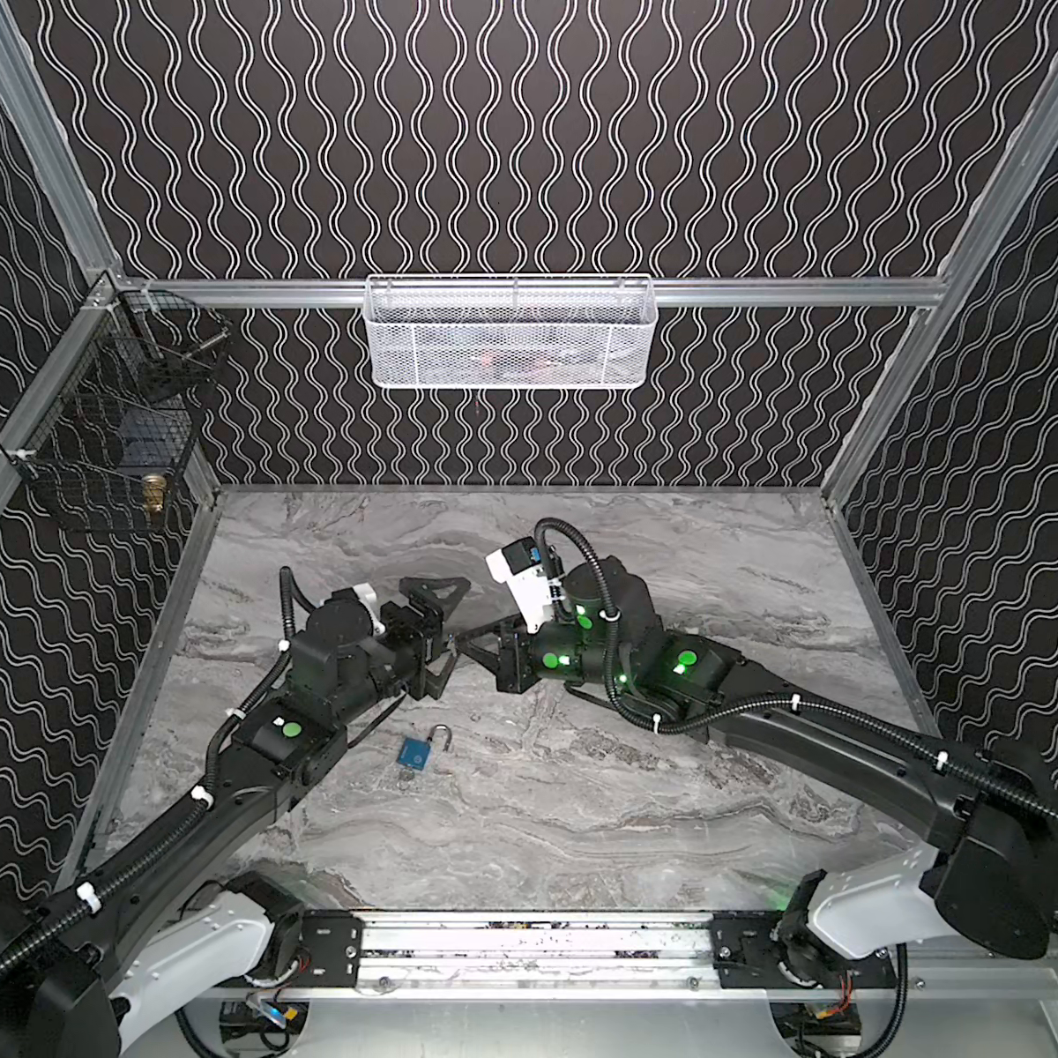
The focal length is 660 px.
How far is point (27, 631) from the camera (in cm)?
78.7
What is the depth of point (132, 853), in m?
0.466
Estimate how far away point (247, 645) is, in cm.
102.0
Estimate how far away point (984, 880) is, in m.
0.420
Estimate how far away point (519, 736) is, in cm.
92.8
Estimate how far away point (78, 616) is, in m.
0.877
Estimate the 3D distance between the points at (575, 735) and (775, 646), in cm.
35.5
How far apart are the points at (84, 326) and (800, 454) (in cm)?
116.0
